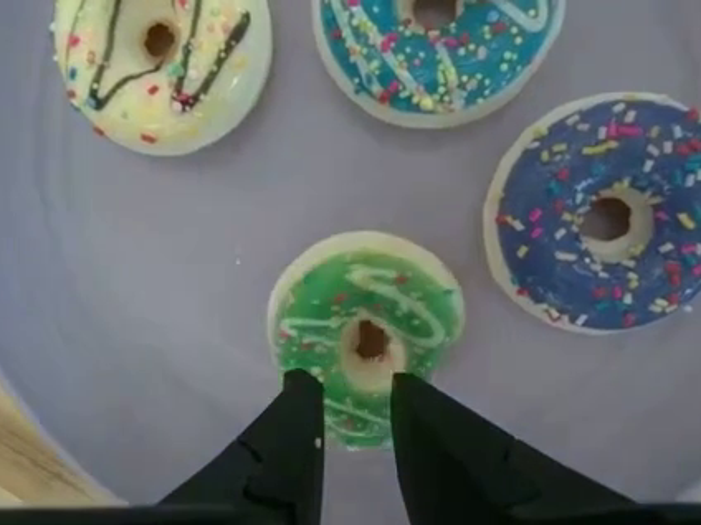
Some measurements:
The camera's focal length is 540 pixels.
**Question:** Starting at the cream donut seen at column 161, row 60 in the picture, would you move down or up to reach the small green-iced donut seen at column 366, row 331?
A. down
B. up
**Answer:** A

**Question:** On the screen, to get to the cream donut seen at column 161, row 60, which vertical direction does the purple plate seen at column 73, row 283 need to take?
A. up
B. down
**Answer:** A

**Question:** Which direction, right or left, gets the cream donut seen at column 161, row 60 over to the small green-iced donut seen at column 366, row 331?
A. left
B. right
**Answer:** B

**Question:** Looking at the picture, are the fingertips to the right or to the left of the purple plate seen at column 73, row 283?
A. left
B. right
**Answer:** B

